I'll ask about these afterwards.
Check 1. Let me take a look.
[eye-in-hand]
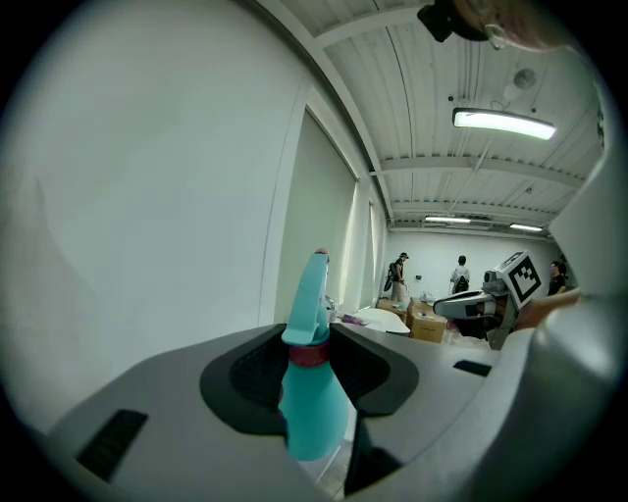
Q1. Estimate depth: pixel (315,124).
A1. roughly 113cm

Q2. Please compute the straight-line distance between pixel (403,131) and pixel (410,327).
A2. roughly 302cm

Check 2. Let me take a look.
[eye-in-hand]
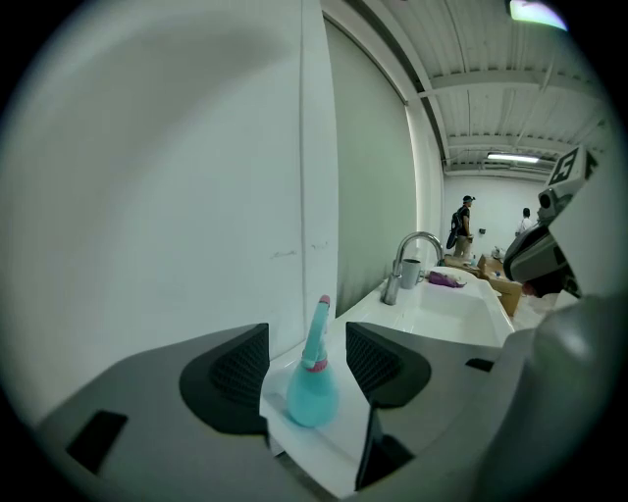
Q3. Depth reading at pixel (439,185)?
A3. roughly 185cm

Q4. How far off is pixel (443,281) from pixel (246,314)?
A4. roughly 87cm

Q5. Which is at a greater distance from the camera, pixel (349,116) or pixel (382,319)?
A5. pixel (349,116)

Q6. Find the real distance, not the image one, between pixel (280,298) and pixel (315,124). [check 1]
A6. roughly 154cm

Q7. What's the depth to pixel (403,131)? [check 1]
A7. roughly 136cm

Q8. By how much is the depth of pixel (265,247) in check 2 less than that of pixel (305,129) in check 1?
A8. 81cm

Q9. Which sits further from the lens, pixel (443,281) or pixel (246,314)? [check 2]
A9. pixel (443,281)

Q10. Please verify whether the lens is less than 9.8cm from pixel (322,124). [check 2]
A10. no

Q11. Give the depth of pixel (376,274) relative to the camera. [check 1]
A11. roughly 328cm

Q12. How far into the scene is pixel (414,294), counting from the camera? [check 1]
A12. roughly 382cm

